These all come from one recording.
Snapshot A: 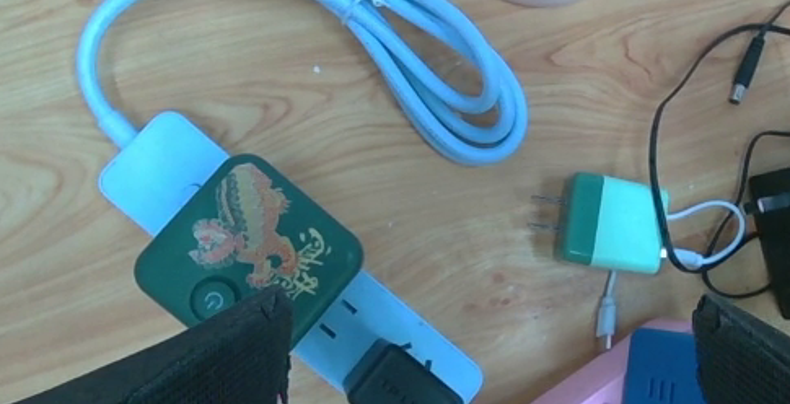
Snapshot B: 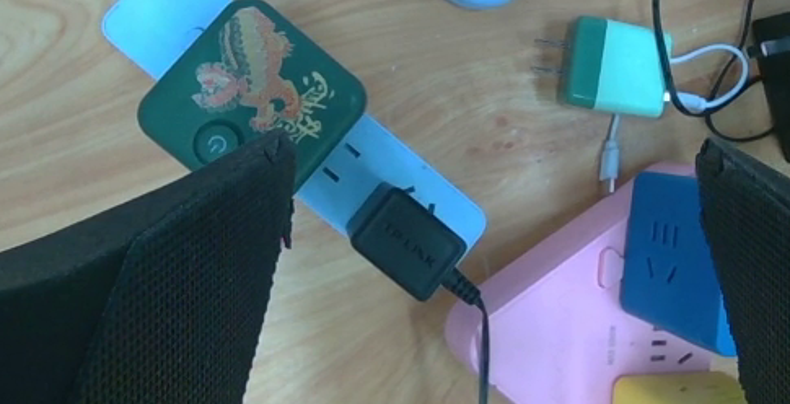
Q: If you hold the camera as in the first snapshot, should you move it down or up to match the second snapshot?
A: down
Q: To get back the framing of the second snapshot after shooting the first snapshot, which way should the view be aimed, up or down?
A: down
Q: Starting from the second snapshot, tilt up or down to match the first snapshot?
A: up
